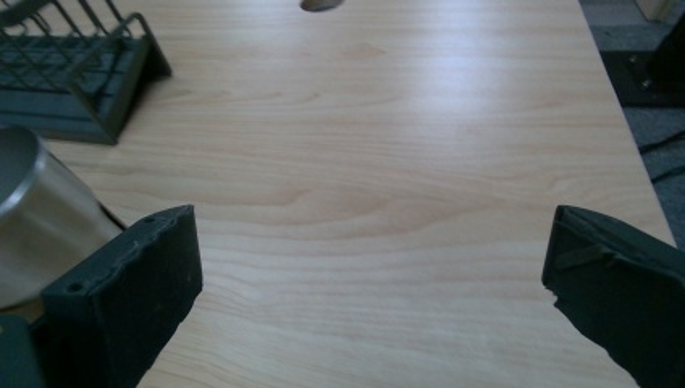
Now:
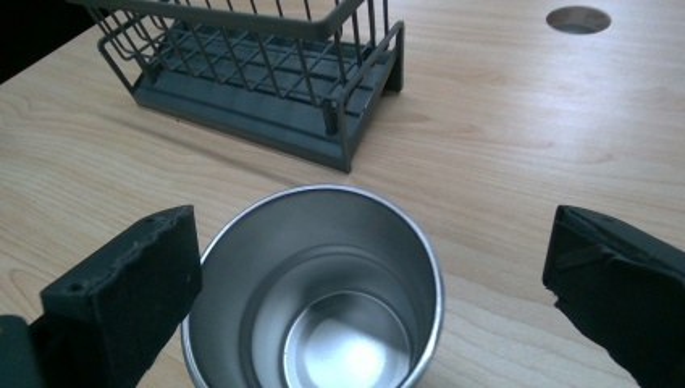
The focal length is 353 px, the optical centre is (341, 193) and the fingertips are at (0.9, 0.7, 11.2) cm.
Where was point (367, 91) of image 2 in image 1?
[120, 75]
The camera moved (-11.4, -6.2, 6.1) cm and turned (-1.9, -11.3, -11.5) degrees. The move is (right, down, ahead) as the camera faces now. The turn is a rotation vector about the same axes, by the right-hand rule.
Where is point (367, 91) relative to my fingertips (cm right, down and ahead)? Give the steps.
Match in image 1: (120, 75)
Lens distortion: small
With the camera's turn undone = (120, 75) rotated by (1.9, 11.3, 11.5) degrees = (231, 41)
Parallax in x = 231 − 367 = -136 px
Pixels from centre = 231 − 341 = -110 px
Depth = (focal length × move right − pixels from centre × move ahead) / parallax = (353 × (-11.4) − (-110) × 6.1) / (-136) = (-4024.2 − (-671)) / (-136) = -3353.2 / (-136) = 24.7 cm
Right of the camera = (x − centre x) × depth / focal length = (367 − 341) × 24.7 / 353 = 1.8 cm
Down from the camera = (y − centre y) × depth / focal length = (91 − 193) × 24.7 / 353 = -7.1 cm
Offset = (right, down, depth) − fingertips = (1.8, -7.1, 24.7) − (0.9, 0.7, 11.2) = (0.9, -7.8, 13.5) cm
Between the fingers? no
